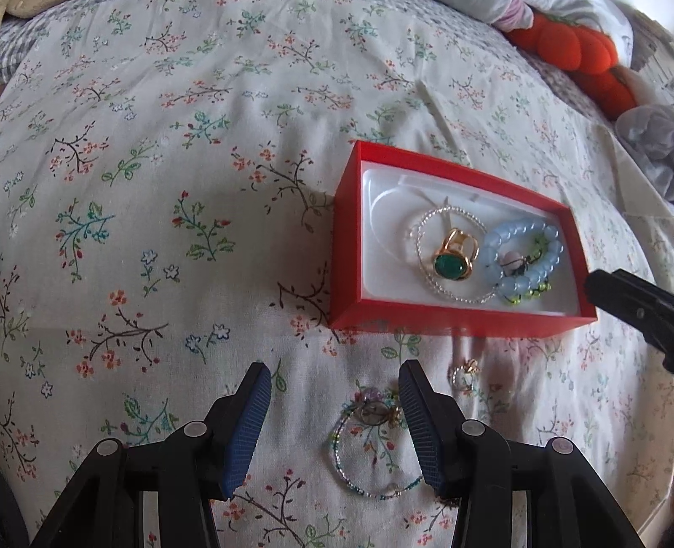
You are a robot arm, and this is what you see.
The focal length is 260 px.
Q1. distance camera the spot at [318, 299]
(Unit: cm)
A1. 17.7 cm.

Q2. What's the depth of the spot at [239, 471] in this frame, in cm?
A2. 7.0 cm.

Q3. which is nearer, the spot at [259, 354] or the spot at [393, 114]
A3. The spot at [259, 354].

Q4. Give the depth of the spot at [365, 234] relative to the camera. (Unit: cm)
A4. 16.0 cm.

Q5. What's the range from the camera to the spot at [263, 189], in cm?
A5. 18.7 cm.

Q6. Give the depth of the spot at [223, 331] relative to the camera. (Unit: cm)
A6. 15.1 cm.

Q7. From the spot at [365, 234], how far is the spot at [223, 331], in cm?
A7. 9.0 cm.

